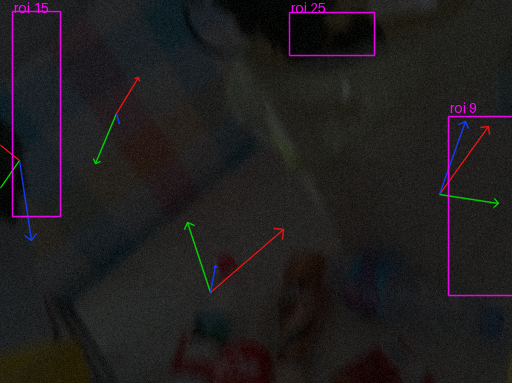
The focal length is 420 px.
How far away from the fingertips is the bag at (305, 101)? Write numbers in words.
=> Twelve inches
